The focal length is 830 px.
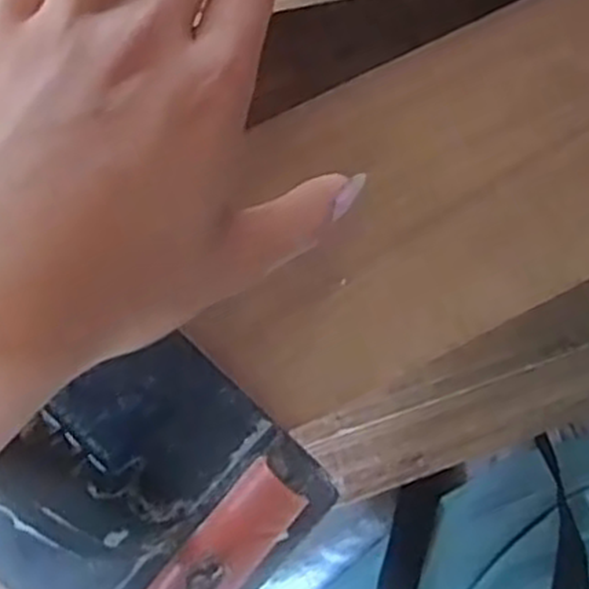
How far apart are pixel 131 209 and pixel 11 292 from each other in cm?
3.6

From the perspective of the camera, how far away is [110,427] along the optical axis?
30.2 centimetres

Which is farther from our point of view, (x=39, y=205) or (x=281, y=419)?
(x=281, y=419)

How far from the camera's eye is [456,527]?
467 mm

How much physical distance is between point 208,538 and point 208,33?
0.17 metres

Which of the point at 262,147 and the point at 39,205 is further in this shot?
the point at 262,147

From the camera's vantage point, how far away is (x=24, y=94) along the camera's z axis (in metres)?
0.22

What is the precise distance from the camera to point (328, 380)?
0.31 metres

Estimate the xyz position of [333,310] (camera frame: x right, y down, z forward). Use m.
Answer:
(0.015, 0.005, 0.306)

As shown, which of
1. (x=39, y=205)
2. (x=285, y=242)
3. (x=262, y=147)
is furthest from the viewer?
(x=262, y=147)

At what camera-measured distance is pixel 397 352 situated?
1.008 ft

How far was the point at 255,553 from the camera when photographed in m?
0.29

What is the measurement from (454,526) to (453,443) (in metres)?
0.12

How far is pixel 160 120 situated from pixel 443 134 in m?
0.12

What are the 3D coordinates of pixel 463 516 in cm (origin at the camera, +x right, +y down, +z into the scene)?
(9.2, 11.7, 46.9)

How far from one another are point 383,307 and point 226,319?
0.06 m

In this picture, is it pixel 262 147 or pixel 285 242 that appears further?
pixel 262 147

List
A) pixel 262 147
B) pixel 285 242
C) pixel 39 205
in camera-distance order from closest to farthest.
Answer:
1. pixel 39 205
2. pixel 285 242
3. pixel 262 147

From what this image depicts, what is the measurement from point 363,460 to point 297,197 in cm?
14.2

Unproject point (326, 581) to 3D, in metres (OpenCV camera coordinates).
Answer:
(0.019, 0.153, 0.489)

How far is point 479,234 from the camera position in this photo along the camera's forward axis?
30.5cm

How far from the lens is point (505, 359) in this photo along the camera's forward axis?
1.126 ft

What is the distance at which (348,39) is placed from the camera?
1.074 feet
